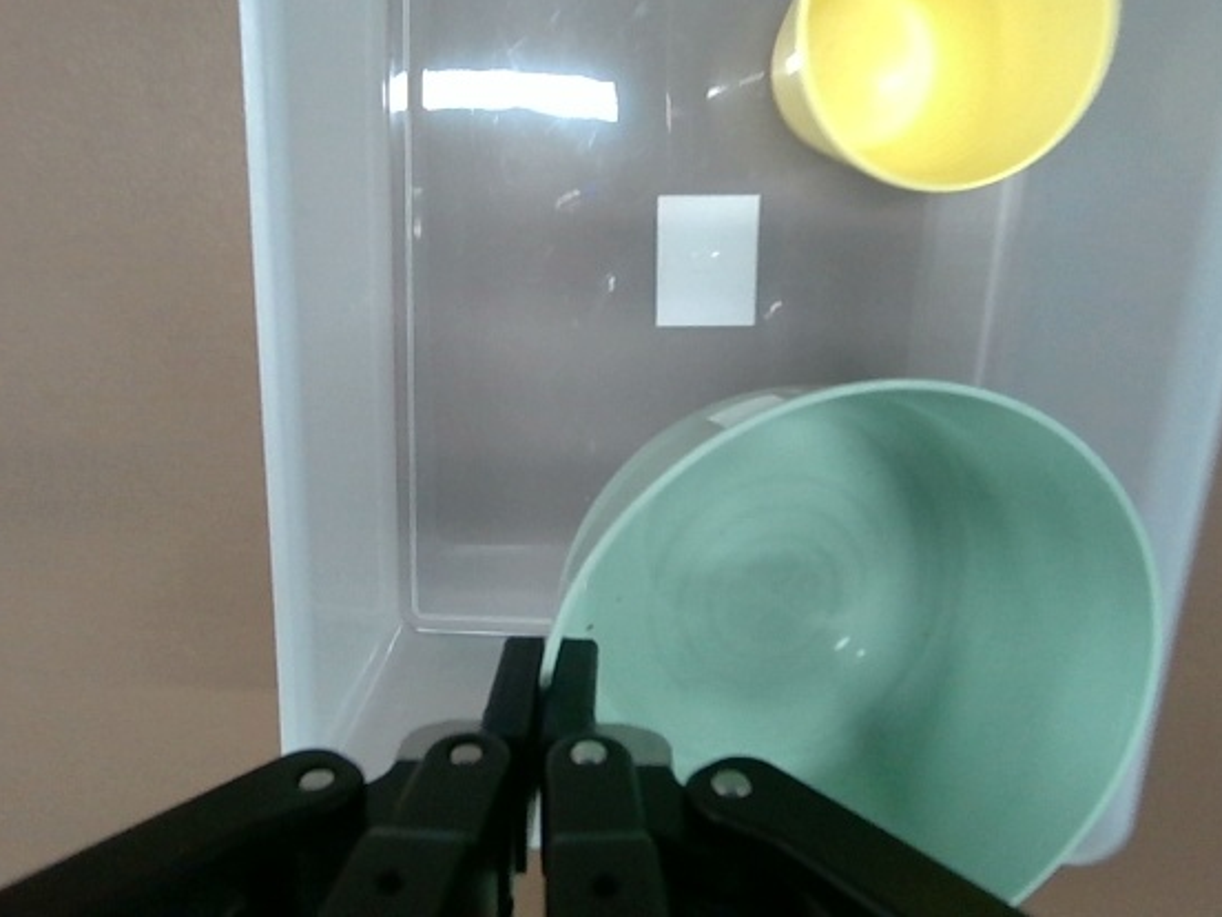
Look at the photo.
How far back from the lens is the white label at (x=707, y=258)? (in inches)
About 11.9 in.
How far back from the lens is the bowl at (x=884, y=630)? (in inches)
About 8.5 in.
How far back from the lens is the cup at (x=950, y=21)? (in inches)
About 10.5 in.
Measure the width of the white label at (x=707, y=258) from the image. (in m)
Close to 0.036 m.
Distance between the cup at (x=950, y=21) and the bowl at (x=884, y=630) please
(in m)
Straight line: 0.187 m.
